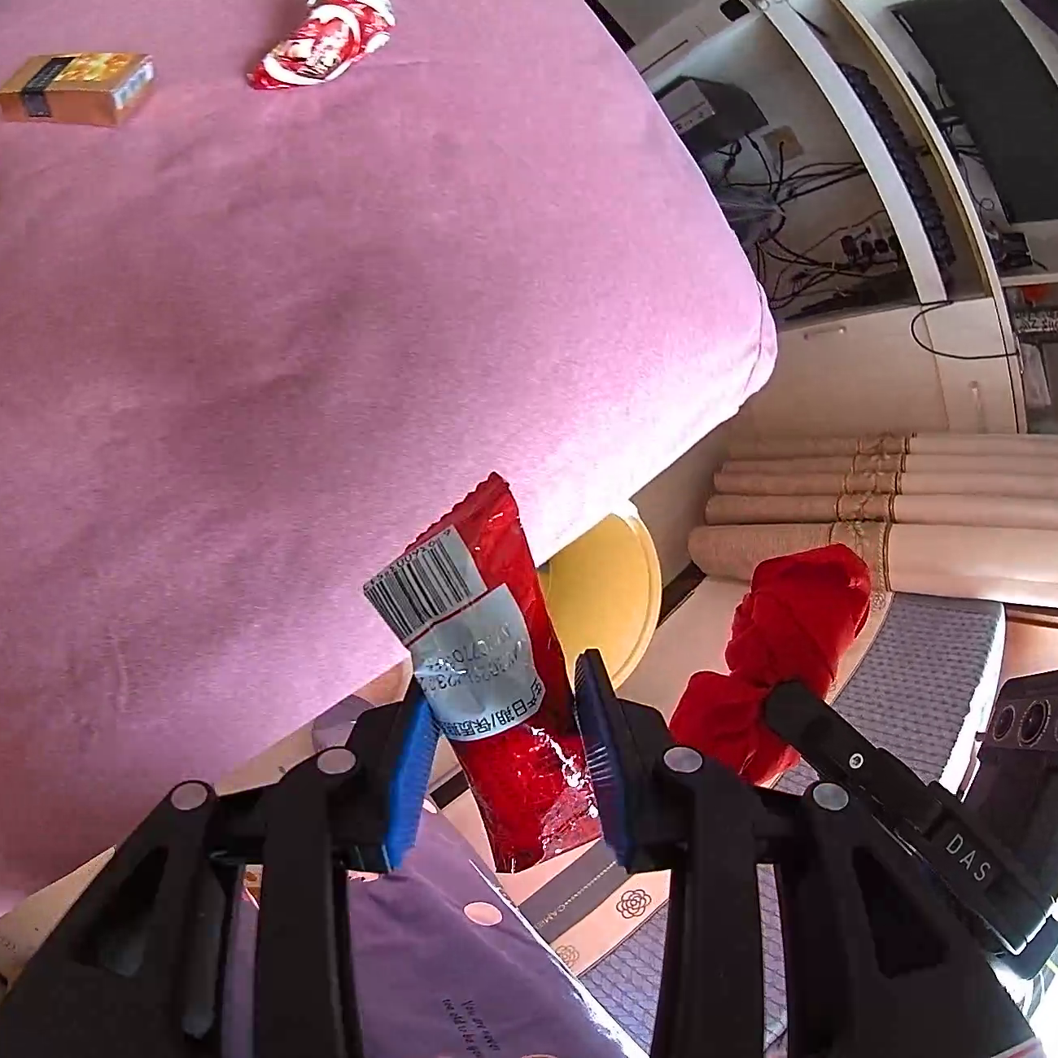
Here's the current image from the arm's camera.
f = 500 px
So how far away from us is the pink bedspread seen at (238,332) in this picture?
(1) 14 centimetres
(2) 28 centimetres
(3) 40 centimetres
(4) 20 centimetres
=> (4)
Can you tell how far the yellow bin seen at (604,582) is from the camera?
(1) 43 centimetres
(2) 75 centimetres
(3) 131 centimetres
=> (2)
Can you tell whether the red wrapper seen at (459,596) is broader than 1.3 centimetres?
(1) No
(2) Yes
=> (2)
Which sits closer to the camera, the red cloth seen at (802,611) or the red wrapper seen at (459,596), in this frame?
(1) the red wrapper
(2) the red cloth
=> (1)
